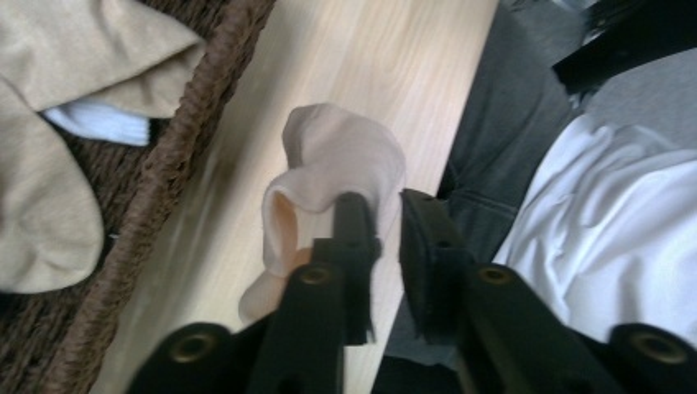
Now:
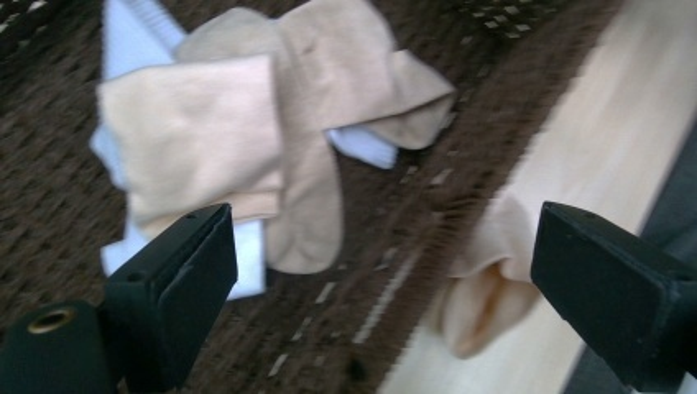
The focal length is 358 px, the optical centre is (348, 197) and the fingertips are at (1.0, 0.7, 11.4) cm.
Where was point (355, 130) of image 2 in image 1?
[86, 105]
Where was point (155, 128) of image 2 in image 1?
out of view
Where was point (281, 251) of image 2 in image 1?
[19, 270]
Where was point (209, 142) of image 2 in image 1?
out of view
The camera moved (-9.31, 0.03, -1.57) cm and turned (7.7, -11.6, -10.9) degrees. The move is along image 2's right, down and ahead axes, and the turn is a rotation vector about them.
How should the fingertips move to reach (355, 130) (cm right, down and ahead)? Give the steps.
In image 1: (86, 105)
Lens distortion: small
Without the rotation = (86, 105) rotated by (-7.7, 11.6, 10.9) degrees = (204, 127)
Parallax in x = 204 - 355 = -151 px
Pixels from centre = 204 - 348 = -144 px
Depth = (focal length * move right - pixels from centre * move ahead) / parallax = (358 * (-9.31) - (-144) * (-1.57)) / (-151) = (-3332.98 - 226.08) / (-151) = -3559.06 / (-151) = 23.6 cm
Right of the camera = (x - centre x) * depth / focal length = (355 - 348) * 23.6 / 358 = 0.5 cm
Down from the camera = (y - centre y) * depth / focal length = (130 - 197) * 23.6 / 358 = -4.4 cm
Offset = (right, down, depth) - fingertips = (0.5, -4.4, 23.6) - (1.0, 0.7, 11.4) = (-0.5, -5.1, 12.2) cm
Between the fingers? no
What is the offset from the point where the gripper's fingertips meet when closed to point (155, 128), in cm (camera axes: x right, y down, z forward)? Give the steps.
In image 1: out of view, so can't triangulate
Depth ≈ 17.0 cm
Right of the camera = (x - centre x) * depth / focal length = (155 - 348) * 17.0 / 358 = -9.2 cm
Down from the camera = (y - centre y) * depth / focal length = (128 - 197) * 17.0 / 358 = -3.3 cm
Offset = (right, down, depth) - fingertips = (-9.2, -3.3, 17.0) - (1.0, 0.7, 11.4) = (-10.2, -4.0, 5.6) cm
Between the fingers? no
